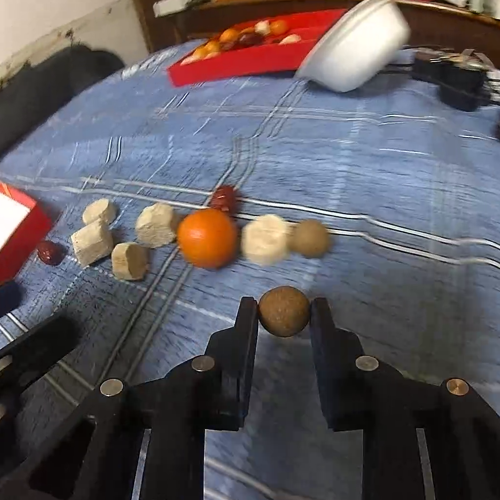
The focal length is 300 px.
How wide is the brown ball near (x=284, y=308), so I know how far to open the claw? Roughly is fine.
about 2 centimeters
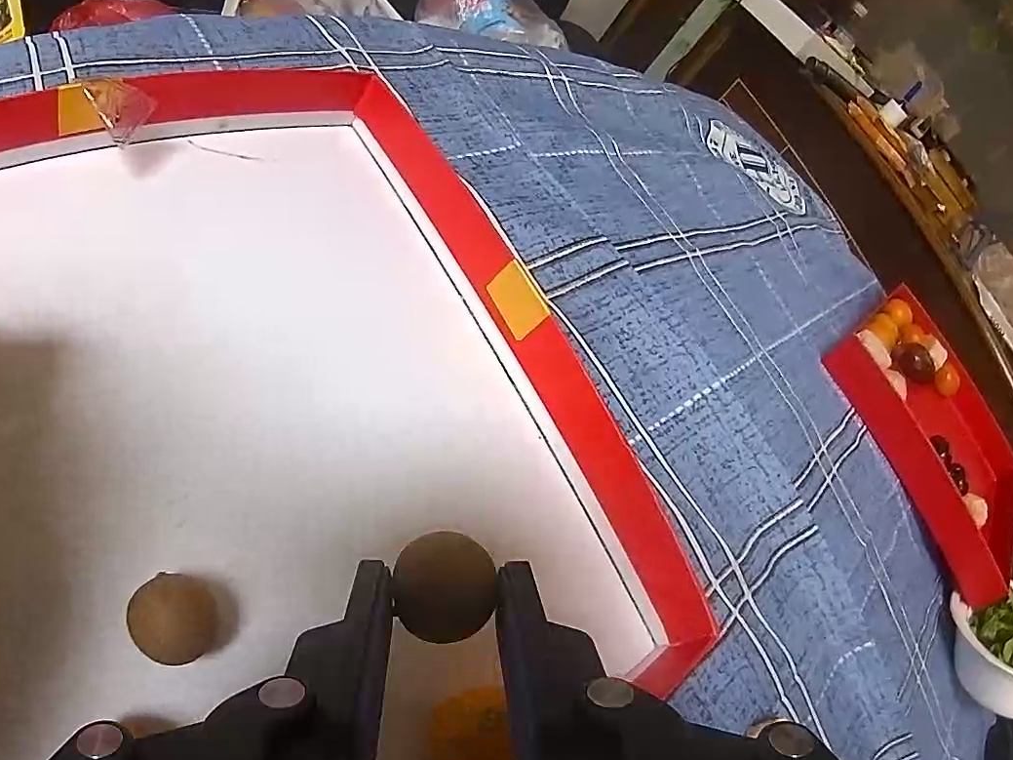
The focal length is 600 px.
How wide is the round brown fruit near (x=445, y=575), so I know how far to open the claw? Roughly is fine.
about 2 centimeters
